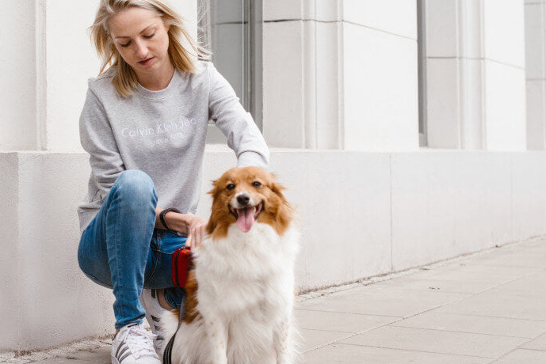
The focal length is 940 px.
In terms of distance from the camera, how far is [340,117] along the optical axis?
286 inches

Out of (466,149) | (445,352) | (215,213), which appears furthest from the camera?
(466,149)

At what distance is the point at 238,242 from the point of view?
3566mm

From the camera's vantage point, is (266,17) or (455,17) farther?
(455,17)

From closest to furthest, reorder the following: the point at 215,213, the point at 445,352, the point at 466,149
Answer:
the point at 215,213
the point at 445,352
the point at 466,149

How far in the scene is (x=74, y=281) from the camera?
4.71 meters

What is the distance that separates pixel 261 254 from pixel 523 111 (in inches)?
327

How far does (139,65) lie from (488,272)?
466cm

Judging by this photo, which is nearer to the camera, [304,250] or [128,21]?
[128,21]

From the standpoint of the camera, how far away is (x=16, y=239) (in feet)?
14.5

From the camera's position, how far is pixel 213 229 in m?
3.62

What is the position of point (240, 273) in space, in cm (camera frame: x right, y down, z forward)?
(-12, 35, 359)

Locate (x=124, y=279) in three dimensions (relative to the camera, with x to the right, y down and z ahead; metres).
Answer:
(-0.63, 0.42, 4.02)

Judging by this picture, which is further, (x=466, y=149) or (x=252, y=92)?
(x=466, y=149)

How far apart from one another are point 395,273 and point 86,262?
4.03 metres

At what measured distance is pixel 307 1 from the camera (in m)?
7.18

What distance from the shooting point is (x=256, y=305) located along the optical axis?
12.1 feet

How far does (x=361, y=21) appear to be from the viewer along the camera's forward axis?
297 inches

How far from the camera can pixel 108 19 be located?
13.1 ft

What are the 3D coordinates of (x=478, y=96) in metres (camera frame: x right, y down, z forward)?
(2.14, -0.90, 9.91)

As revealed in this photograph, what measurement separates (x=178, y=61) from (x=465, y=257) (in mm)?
5423

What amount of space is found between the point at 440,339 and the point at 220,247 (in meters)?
1.86

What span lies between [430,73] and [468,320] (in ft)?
15.5
